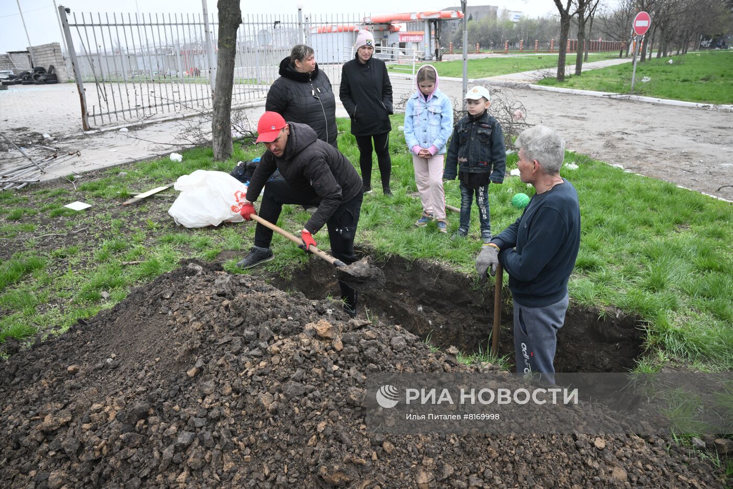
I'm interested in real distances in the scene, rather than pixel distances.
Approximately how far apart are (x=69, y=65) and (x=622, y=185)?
22.3 meters

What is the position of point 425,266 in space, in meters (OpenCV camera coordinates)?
(0.62, 0.23, 4.96)

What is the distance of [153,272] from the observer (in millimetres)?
4809

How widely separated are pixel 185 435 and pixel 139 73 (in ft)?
43.5

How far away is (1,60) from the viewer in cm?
3125

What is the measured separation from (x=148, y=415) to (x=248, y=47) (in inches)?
563

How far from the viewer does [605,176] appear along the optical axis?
706 centimetres

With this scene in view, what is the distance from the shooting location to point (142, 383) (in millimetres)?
2961

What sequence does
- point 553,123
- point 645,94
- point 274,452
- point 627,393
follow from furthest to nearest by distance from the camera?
point 645,94 → point 553,123 → point 627,393 → point 274,452

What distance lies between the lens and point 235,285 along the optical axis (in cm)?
397

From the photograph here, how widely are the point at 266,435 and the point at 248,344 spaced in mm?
782

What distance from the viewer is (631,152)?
8891 millimetres

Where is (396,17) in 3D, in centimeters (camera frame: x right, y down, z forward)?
(197, -1485, 3055)

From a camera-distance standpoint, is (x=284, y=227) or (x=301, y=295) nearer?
(x=301, y=295)

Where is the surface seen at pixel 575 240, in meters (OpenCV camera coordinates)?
(1.24, -0.02, 2.78)

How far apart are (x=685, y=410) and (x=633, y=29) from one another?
1710 cm

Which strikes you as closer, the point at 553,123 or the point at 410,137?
the point at 410,137

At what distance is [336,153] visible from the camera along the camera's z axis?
405 cm

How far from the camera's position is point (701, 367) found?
3326 mm

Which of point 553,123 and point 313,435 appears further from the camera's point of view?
point 553,123

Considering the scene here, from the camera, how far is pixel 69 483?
2.39 m

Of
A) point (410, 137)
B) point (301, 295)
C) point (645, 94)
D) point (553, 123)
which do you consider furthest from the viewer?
point (645, 94)

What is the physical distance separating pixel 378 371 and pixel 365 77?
4381 mm
